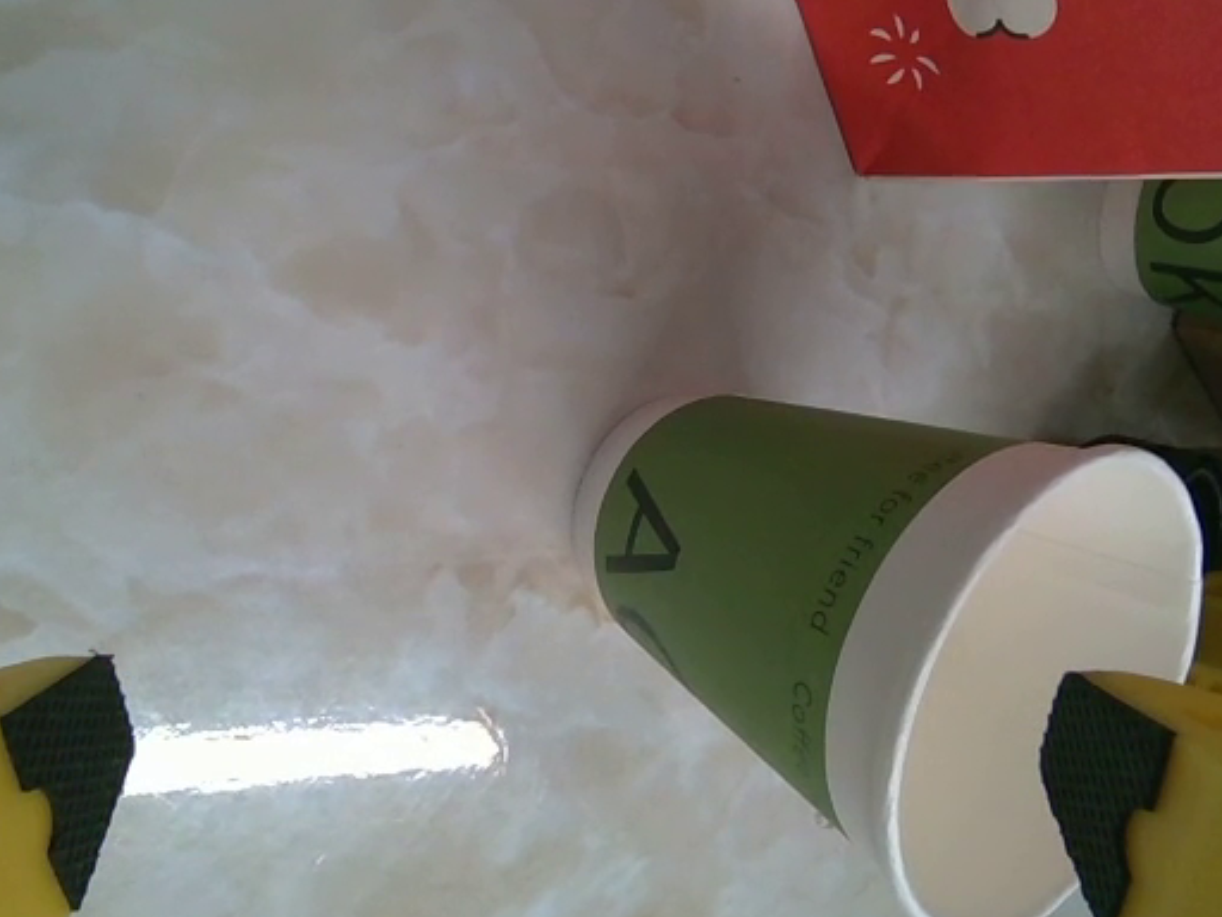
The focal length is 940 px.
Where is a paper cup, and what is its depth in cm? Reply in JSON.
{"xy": [877, 593], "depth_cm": 14.5}
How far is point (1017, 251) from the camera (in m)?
0.313
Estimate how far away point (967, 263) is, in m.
0.299
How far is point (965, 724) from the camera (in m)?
0.200
